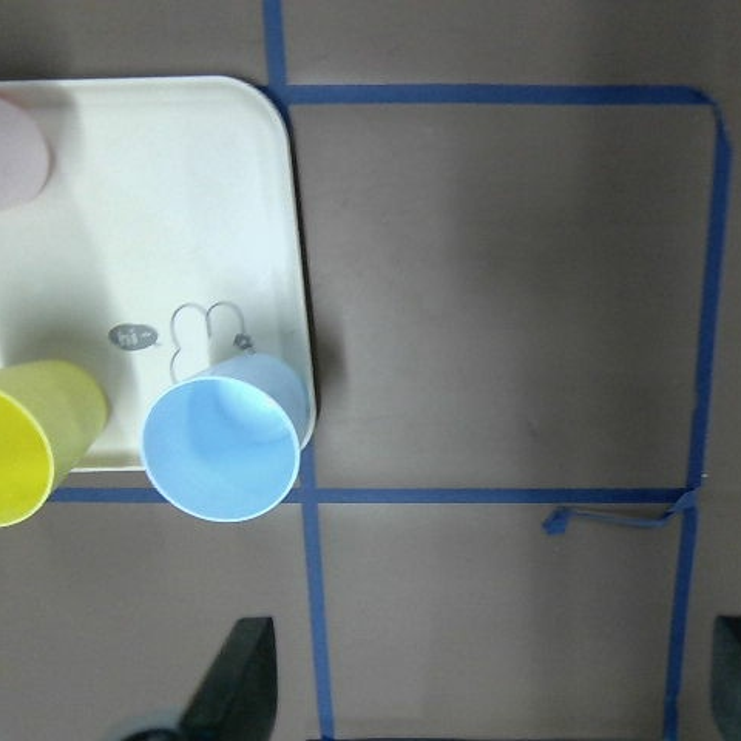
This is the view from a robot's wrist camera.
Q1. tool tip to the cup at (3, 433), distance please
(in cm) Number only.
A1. 35.5

